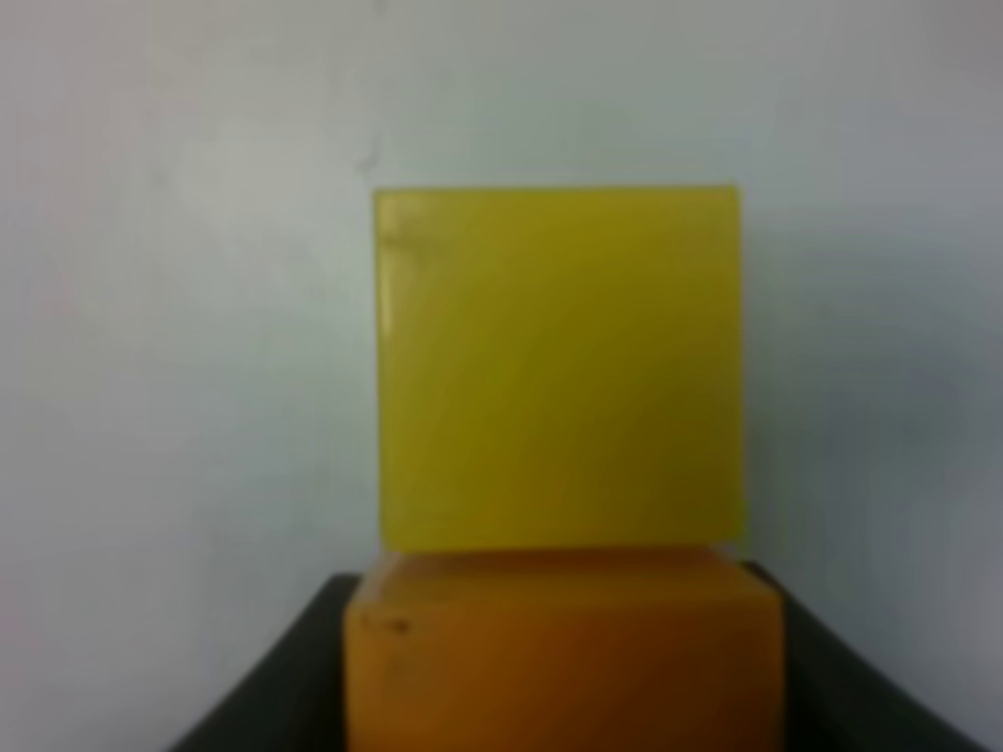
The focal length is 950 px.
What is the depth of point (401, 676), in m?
0.10
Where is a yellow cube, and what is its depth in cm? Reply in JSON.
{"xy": [561, 325], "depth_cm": 10.0}
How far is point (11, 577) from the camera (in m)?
0.14
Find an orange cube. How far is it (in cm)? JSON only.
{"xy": [569, 650], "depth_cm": 9.6}
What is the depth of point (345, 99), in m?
0.14
